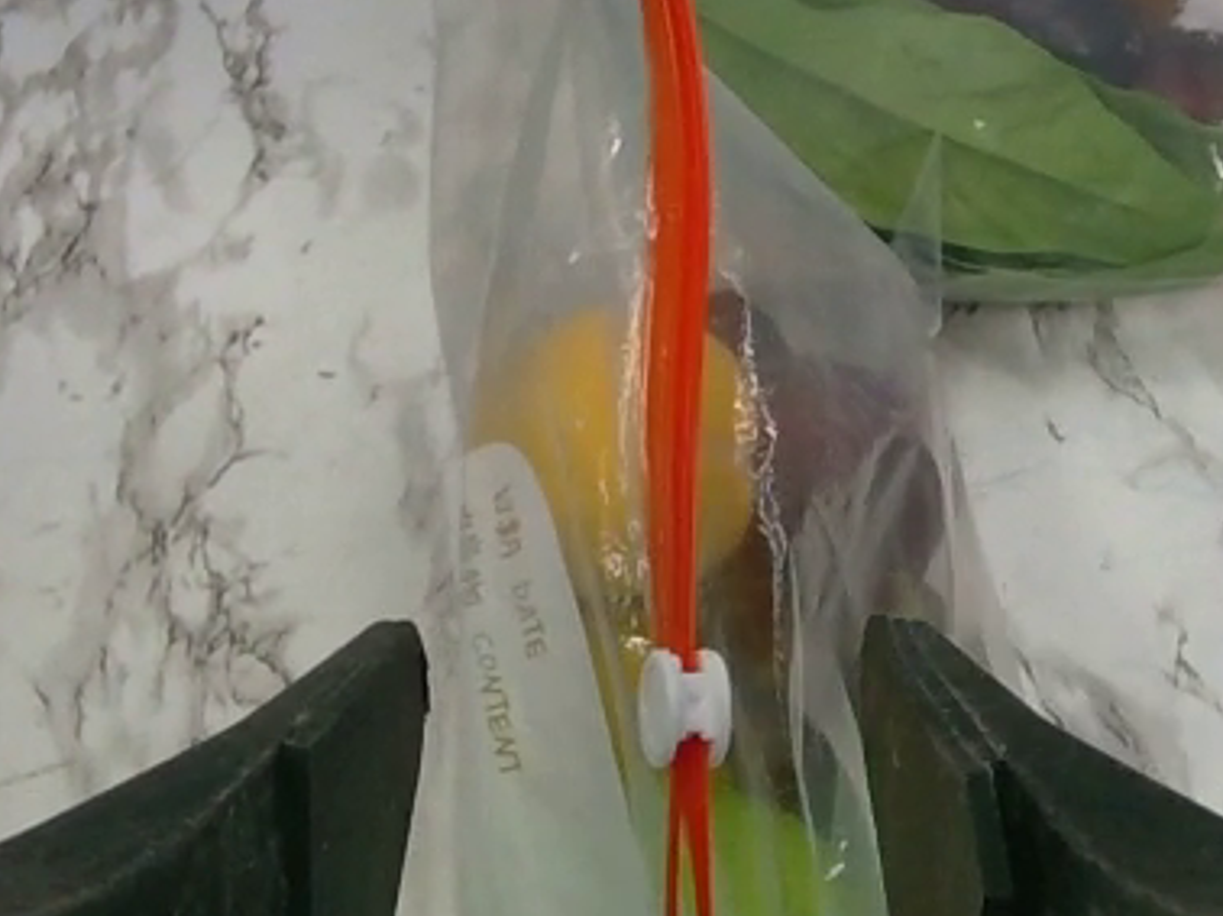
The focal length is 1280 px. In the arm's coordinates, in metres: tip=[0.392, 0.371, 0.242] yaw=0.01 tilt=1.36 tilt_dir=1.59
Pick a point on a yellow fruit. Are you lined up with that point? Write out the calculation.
Yellow fruit: at (554, 406)
Going straight down, the gripper lands at: (658, 700)
Error right in the image ≈ -0.017 m
Error up in the image ≈ 0.054 m
Image right, in the arm's axes = (cos(yaw), sin(yaw)) = (cos(0.01), sin(0.01)) = (1.000, 0.010)
Image up, in the arm's axes = (-sin(yaw), cos(yaw)) = (-0.010, 1.000)
Move = error right × image right + error up × image up = -0.017 × (1.000, 0.010) + 0.054 × (-0.010, 1.000) = (-0.018, 0.054) m
New position = tip + move = (0.392, 0.371) + (-0.018, 0.054) = (0.374, 0.425) m
Distance to move = √((-0.018)² + 0.054²) = 0.057 m
Lined up (within 0.02 m)? 0.057 ≥ 0.02, so no
